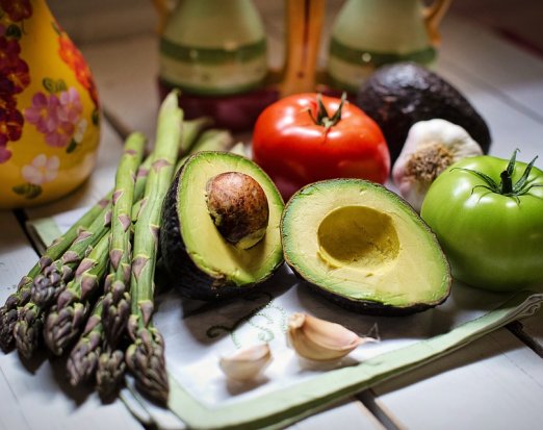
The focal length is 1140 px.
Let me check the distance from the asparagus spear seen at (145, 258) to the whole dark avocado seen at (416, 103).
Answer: Roughly 23.0 cm
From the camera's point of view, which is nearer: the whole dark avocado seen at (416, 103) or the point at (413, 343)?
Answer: The point at (413, 343)
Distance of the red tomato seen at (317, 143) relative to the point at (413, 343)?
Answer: Roughly 15.1 cm
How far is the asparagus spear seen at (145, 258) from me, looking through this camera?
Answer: Roughly 62.6 cm
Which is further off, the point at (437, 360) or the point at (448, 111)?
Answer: The point at (448, 111)
